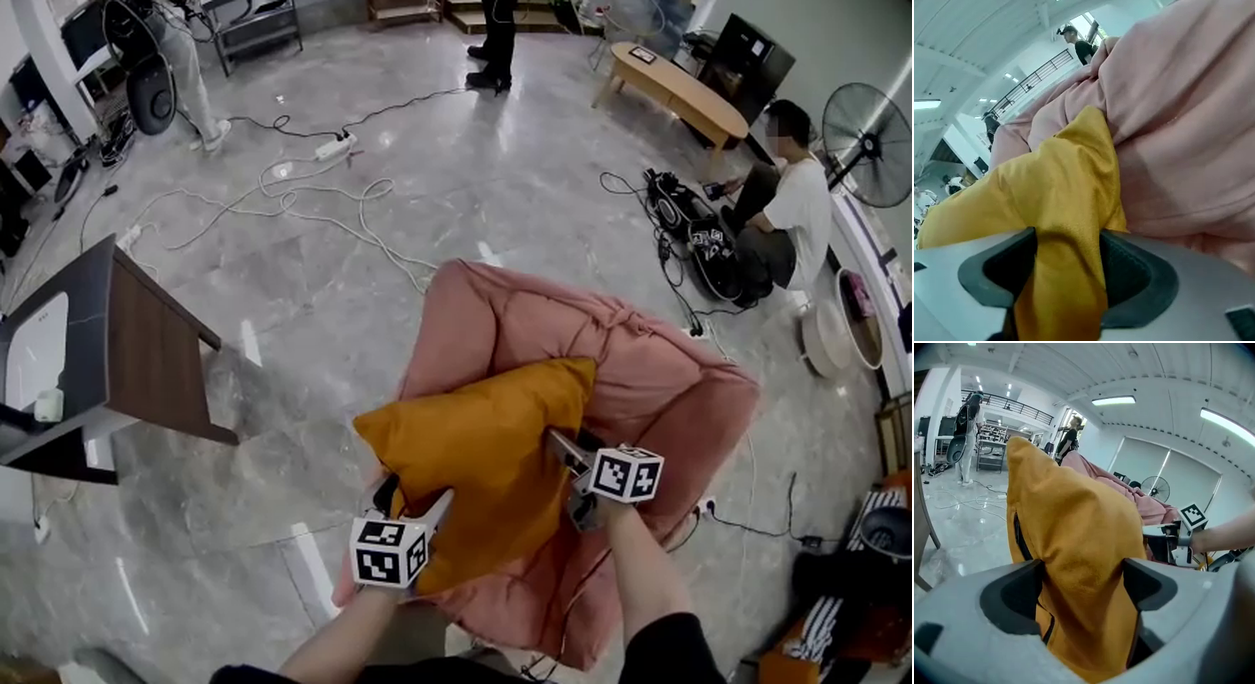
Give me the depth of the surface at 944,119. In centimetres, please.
235.1
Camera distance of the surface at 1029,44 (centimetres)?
229.1
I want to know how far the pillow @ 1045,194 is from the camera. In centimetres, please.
9.4
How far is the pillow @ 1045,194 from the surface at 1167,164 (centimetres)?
10.1
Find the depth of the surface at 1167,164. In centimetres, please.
10.5
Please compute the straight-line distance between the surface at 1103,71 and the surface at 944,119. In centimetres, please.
462.5
